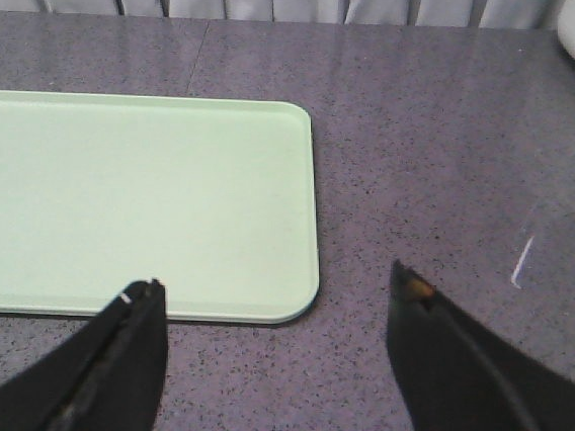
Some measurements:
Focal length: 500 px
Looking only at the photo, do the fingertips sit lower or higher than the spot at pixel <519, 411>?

Higher

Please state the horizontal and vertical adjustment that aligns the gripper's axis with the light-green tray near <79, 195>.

160 millimeters left / 91 millimeters down

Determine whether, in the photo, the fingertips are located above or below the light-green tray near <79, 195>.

Below

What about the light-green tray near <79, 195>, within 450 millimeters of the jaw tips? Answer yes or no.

Yes

